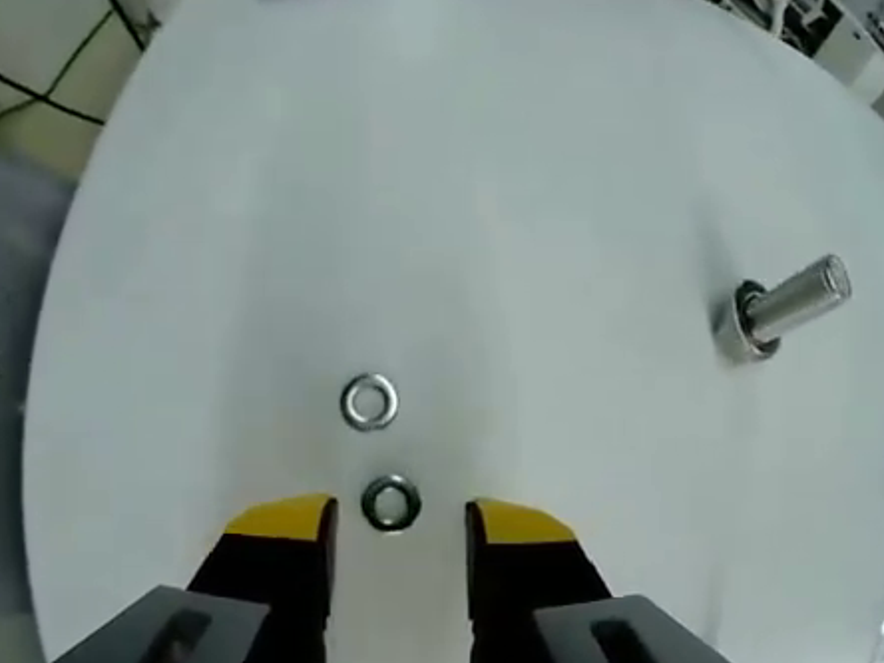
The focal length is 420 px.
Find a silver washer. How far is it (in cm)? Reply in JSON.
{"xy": [375, 385], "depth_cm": 14.2}
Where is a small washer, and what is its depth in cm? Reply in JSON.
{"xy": [397, 484], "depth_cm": 13.1}
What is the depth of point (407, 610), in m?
0.117
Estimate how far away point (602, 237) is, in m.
0.160
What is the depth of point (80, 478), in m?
0.130
